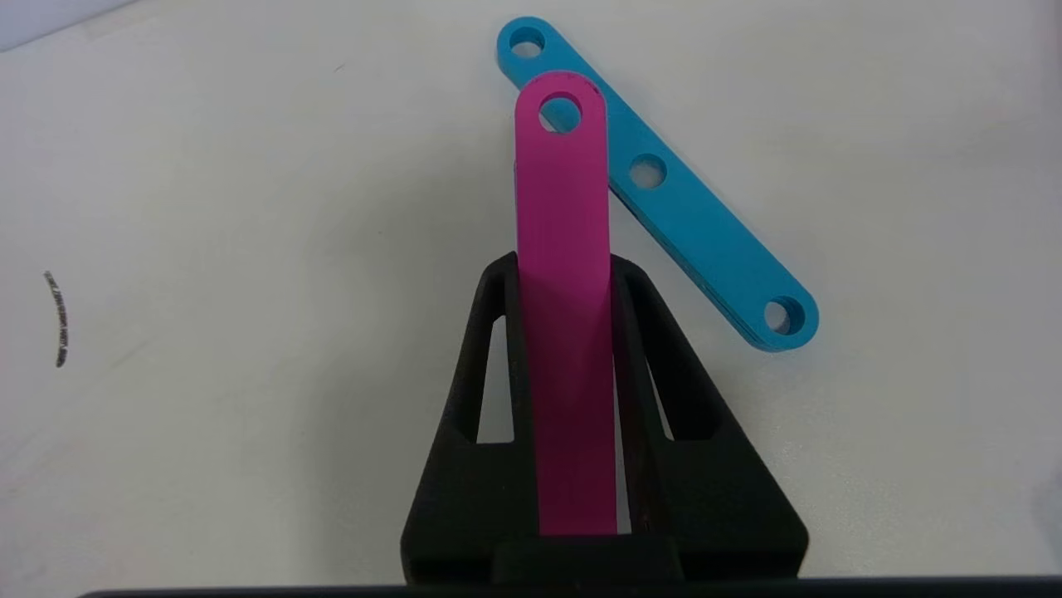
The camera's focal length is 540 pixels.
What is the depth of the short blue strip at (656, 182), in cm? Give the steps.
Actual span ≈ 2.0 cm
Endpoints: (628, 210), (681, 159)
Span in the image = √((681 - 628)² + (210 - 159)²) = 74 px
Depth = focal length · actual span / span in the image = 540 · 2.0 / 74 = 14.6 cm
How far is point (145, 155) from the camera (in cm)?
15.5
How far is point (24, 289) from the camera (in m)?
0.14
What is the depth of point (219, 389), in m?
0.14
